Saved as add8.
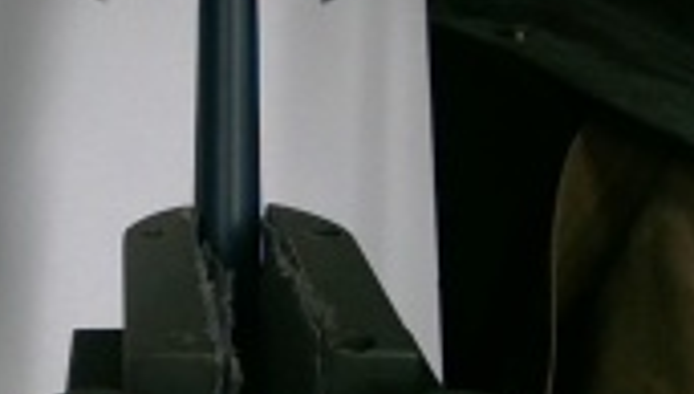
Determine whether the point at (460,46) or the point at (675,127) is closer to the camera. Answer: the point at (675,127)
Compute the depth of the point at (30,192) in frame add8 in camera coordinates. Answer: around 8 inches
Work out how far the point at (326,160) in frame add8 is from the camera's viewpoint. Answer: around 9 inches
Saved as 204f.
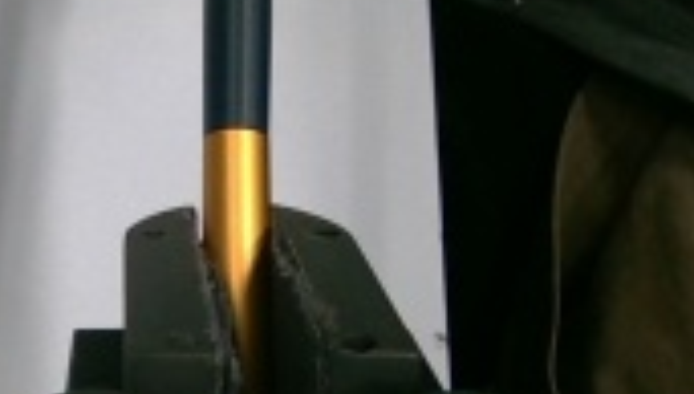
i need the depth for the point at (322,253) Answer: around 4 inches
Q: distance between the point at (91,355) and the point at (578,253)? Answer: around 10 inches
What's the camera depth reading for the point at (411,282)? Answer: around 9 inches
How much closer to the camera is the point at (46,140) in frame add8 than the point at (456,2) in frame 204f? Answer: 7 inches
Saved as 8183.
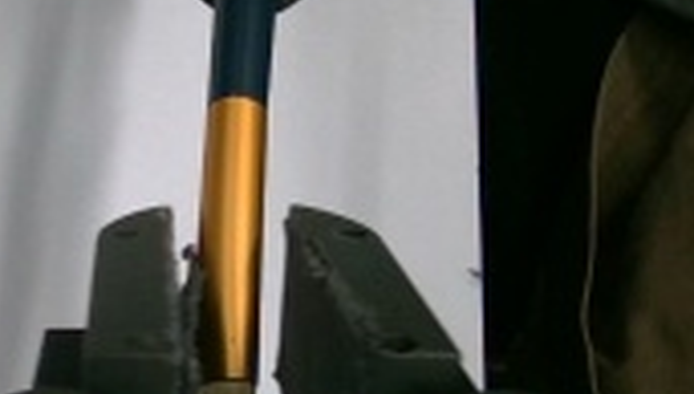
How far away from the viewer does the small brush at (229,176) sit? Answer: around 4 inches
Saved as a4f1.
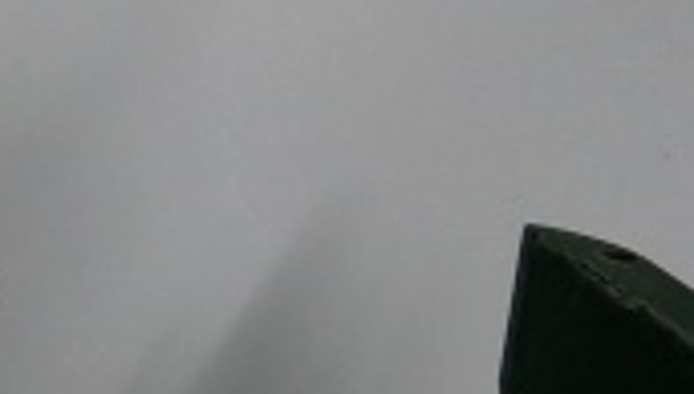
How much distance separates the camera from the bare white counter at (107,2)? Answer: around 7 inches
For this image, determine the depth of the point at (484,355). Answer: around 7 inches
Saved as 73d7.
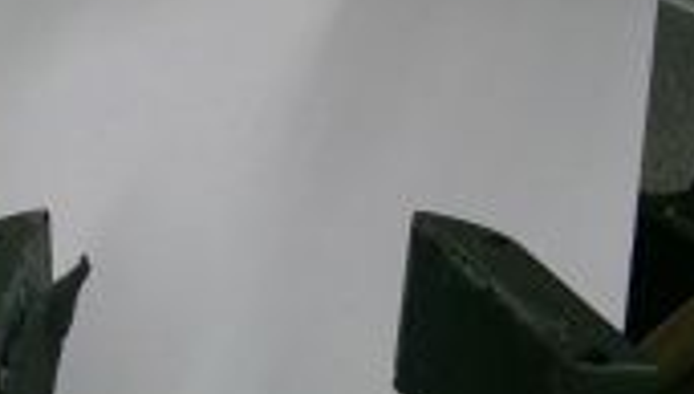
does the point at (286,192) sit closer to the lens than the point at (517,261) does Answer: no
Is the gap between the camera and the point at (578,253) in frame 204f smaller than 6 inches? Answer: no
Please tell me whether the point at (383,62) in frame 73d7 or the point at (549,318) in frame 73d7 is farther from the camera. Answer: the point at (383,62) in frame 73d7
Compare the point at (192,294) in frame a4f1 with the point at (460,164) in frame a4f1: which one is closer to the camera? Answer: the point at (192,294) in frame a4f1
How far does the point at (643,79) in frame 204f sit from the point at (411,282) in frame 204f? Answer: around 6 inches
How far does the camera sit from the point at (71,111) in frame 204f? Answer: around 8 inches
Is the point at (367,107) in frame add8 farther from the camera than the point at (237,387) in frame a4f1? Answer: yes
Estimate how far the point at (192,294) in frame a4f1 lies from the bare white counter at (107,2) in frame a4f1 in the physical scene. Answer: around 3 inches
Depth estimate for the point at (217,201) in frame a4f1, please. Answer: around 6 inches
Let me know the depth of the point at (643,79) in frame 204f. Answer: around 13 inches
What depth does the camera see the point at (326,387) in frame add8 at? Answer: around 3 inches
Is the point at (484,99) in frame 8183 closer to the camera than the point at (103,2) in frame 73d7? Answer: no
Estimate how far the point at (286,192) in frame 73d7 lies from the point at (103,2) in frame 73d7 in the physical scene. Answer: around 3 inches
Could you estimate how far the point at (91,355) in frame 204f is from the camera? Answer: around 3 inches
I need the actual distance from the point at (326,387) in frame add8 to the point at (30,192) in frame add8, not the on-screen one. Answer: around 6 inches
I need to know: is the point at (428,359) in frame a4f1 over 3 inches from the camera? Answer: yes
